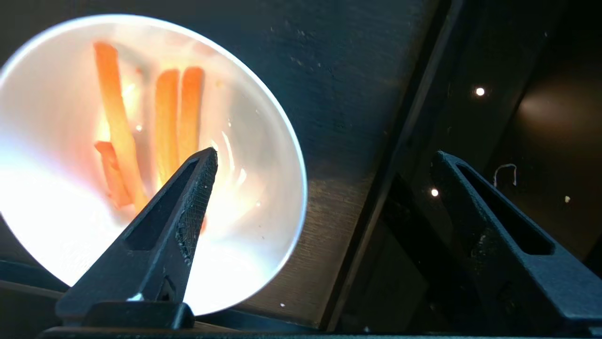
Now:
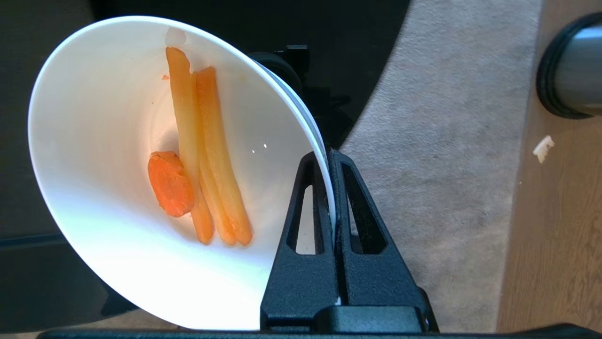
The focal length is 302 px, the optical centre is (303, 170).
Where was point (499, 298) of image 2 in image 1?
out of view
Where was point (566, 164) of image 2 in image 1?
out of view
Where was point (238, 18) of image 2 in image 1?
out of view
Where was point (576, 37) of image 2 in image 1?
out of view
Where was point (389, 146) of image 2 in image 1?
hidden
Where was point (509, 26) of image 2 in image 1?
out of view
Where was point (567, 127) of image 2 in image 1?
out of view
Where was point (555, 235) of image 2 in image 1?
out of view
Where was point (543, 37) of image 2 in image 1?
out of view
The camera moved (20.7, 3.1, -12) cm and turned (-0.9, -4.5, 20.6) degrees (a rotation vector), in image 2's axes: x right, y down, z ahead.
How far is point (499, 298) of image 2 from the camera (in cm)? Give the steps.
In image 1: out of view, so can't triangulate
Depth ≈ 91.9 cm
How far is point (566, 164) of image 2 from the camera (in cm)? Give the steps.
In image 1: out of view, so can't triangulate
Depth ≈ 77.4 cm
